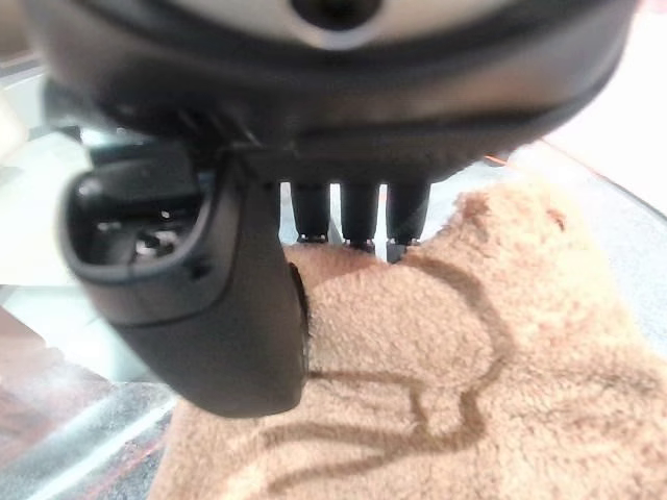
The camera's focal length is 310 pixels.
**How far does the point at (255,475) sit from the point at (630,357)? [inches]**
4.3 inches

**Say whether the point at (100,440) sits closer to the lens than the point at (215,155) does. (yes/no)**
no

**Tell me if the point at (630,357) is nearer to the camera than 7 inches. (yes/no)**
yes

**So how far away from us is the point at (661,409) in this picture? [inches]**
3.2 inches

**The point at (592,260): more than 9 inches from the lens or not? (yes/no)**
no

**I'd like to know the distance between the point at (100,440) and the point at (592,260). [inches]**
8.9 inches

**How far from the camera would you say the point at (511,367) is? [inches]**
3.6 inches

